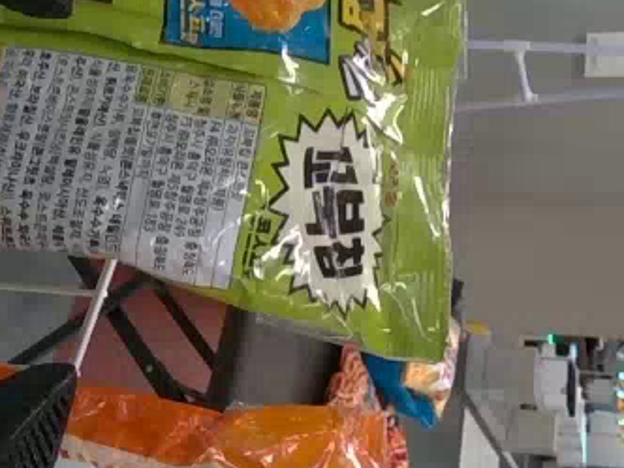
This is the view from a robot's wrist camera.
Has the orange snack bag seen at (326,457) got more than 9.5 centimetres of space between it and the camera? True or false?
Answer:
true
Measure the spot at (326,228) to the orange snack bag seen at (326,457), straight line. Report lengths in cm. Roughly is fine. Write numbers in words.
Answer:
six centimetres
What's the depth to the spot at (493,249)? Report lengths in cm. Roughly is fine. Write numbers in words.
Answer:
one hundred sixty-five centimetres
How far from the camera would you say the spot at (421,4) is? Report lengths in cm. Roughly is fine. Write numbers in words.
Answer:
twenty-four centimetres
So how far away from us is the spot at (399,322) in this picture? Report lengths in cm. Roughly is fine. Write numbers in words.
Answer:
twenty-one centimetres
